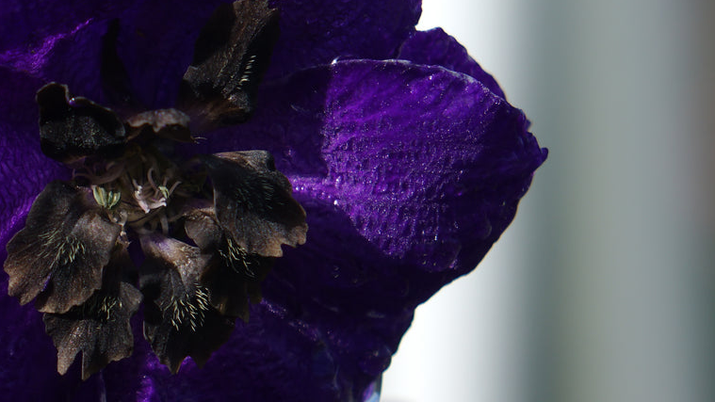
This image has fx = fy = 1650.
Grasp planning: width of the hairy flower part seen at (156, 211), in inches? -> 0.6in
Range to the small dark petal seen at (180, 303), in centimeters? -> 9.2cm
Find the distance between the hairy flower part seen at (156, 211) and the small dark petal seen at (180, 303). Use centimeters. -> 0.6cm
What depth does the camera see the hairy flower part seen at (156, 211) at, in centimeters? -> 9.4cm
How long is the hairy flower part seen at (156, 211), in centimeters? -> 2.3cm
